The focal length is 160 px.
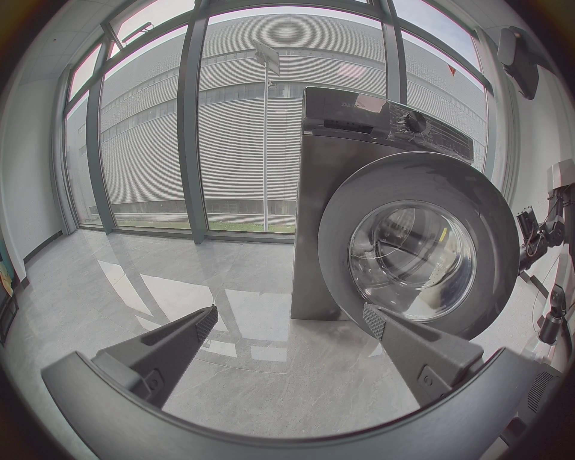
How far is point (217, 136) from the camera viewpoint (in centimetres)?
98.0

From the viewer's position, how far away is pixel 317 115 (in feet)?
0.99

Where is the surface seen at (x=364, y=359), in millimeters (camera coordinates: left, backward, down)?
(-303, -466, 514)

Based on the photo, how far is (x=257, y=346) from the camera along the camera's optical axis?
530 millimetres

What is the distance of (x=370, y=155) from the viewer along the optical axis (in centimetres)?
33.8

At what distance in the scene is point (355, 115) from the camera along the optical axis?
11.53 inches

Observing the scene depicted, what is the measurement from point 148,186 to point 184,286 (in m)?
1.07

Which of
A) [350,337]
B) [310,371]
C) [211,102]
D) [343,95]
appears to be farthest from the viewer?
[211,102]

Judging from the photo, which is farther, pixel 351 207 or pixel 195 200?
pixel 195 200

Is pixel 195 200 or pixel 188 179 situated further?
pixel 195 200

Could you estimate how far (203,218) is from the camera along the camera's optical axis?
1230 mm

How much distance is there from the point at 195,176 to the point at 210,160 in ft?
0.55

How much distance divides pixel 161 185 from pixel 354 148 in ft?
4.95

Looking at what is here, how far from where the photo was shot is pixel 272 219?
1.25 metres

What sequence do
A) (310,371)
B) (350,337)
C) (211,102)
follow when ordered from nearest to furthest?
(310,371) → (350,337) → (211,102)

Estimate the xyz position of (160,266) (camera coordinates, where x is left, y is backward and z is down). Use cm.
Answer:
(89.8, -90.0, 26.4)

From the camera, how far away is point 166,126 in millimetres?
901

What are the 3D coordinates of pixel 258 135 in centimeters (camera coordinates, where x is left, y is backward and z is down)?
(20.4, -97.8, -65.8)

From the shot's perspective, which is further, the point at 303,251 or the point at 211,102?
the point at 211,102

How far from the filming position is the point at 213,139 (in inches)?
38.98

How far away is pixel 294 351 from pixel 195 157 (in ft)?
4.45

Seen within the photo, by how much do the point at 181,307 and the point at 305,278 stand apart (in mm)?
651

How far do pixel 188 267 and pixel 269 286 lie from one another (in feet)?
1.91
